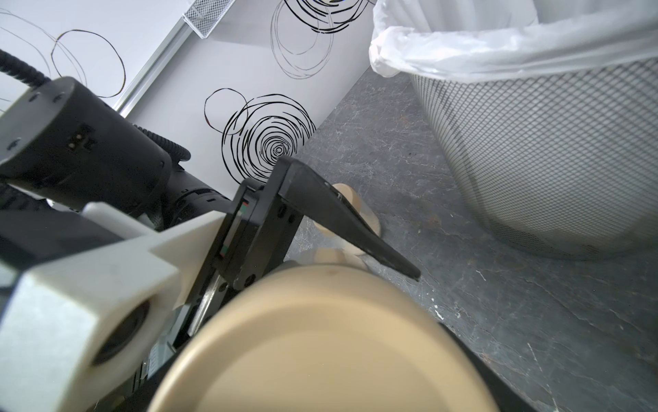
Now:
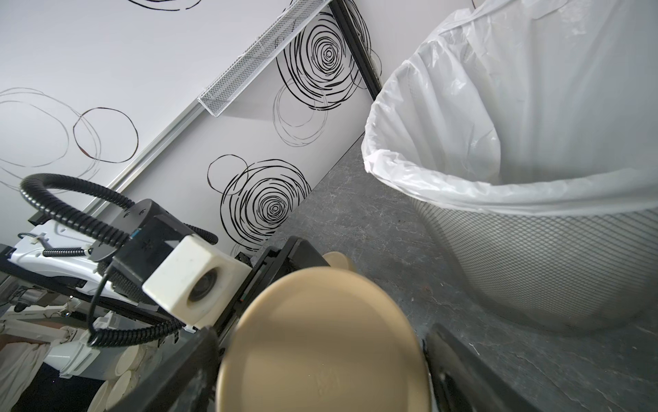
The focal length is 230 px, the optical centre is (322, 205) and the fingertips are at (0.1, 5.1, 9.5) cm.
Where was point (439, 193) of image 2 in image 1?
[466, 57]
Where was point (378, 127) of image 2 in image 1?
[389, 8]
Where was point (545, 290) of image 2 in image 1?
[575, 204]
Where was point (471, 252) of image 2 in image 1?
[492, 160]
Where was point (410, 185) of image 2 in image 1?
[427, 59]
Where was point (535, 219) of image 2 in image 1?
[598, 73]
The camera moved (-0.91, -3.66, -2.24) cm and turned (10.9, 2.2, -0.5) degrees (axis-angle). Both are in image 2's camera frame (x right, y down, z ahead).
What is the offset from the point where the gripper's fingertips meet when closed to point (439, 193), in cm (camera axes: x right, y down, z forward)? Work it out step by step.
Same point in image 1: (466, 57)
Lens distortion: small, but non-square pixels can throw off triangulation
Estimated depth ≈ 14.9 cm
Right of the camera = (x - centre x) · depth / focal length = (439 - 322) · 14.9 / 230 = 7.6 cm
Down from the camera = (y - centre y) · depth / focal length = (193 - 205) · 14.9 / 230 = -0.8 cm
From the fingertips = (right, down, depth) - fingertips = (7.6, -0.8, 14.9) - (0.1, 5.1, 9.5) = (7.5, -5.9, 5.4) cm
Between the fingers? no
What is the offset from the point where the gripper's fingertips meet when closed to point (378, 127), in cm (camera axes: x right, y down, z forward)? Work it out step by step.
Same point in image 1: (389, 8)
Lens distortion: small, but non-square pixels can throw off triangulation
Estimated depth ≈ 24.6 cm
Right of the camera ≈ 6.0 cm
Down from the camera ≈ -7.8 cm
From the fingertips = (right, down, depth) - fingertips = (6.0, -7.8, 24.6) - (0.1, 5.1, 9.5) = (5.9, -12.9, 15.1) cm
Between the fingers? no
